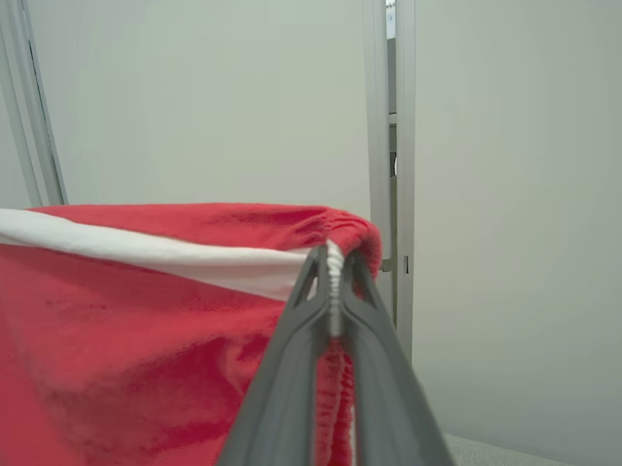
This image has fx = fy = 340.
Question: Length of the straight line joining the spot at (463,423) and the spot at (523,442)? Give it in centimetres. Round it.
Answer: 11 cm

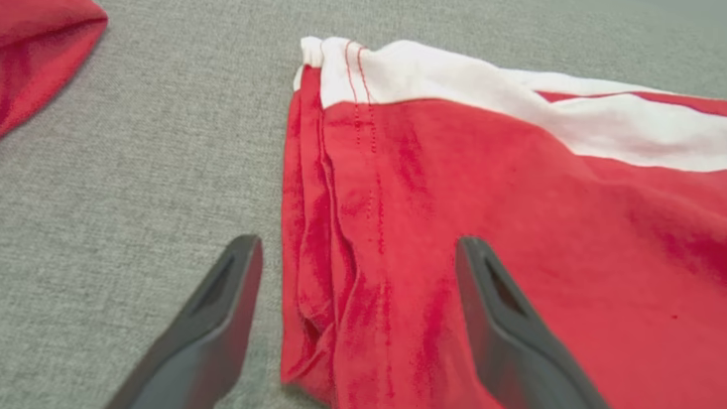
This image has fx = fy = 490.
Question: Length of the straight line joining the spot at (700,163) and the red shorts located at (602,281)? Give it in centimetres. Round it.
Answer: 8 cm

